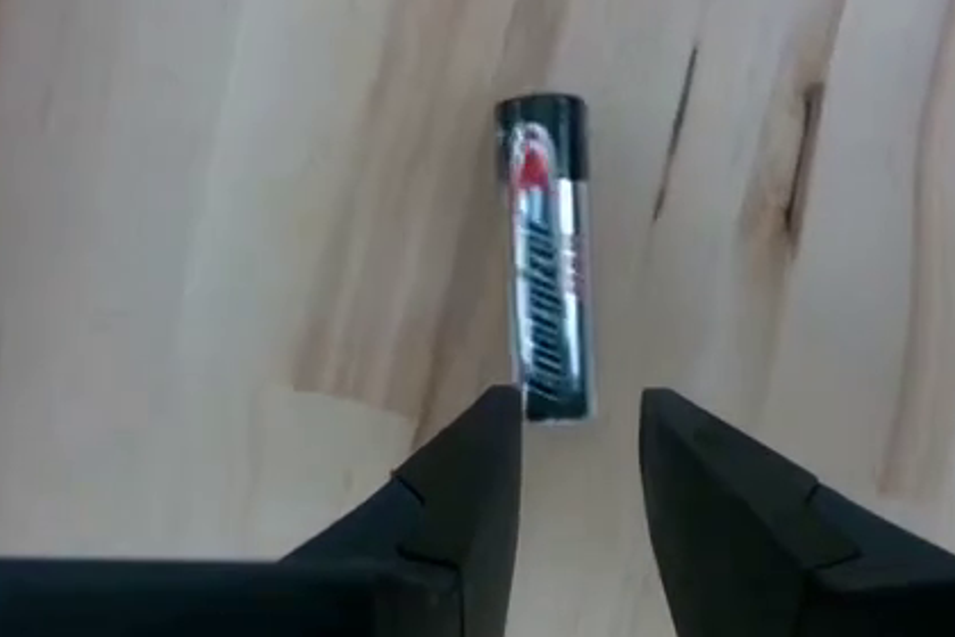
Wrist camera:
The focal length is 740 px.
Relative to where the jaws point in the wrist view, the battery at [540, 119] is 4 centimeters up.
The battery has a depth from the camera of 11 centimeters.
